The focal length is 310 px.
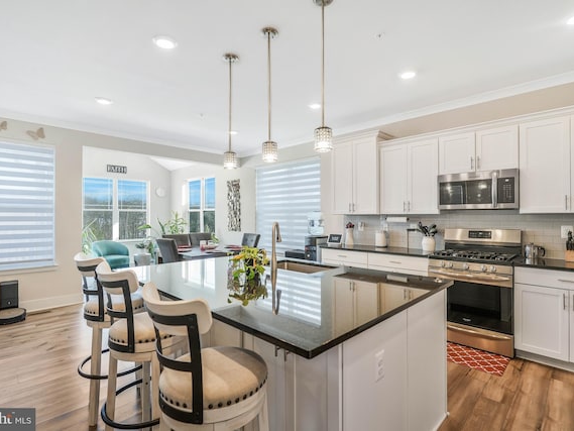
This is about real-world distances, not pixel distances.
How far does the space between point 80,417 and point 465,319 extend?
3.43 m

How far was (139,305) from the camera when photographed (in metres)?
2.18

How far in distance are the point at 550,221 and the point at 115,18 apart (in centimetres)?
430

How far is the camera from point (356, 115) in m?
4.42

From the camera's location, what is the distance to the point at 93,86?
3.42 metres

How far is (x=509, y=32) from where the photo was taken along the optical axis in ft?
7.87

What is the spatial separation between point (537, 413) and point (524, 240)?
1.80 meters

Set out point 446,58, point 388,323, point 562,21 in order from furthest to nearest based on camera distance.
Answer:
point 446,58 → point 562,21 → point 388,323

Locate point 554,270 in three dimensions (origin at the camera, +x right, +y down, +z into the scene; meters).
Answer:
(2.32, 0.47, 2.69)

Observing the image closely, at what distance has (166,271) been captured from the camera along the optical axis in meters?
2.54

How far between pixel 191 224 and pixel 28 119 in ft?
15.5

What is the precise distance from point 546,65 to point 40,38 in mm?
4394

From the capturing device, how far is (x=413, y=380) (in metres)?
1.71

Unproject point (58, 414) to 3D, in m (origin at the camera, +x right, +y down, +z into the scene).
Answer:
(-1.57, 1.37, 2.15)

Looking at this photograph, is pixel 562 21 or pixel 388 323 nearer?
pixel 388 323

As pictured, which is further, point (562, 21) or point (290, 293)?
point (562, 21)

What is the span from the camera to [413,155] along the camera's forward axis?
12.8ft

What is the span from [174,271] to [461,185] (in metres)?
3.15

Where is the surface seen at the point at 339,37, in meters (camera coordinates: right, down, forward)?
(0.42, -1.42, 2.49)

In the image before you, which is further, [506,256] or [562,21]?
[506,256]

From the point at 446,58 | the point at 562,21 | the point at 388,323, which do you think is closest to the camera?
the point at 388,323

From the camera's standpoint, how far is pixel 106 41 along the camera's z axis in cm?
254

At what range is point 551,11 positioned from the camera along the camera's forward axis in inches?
84.5
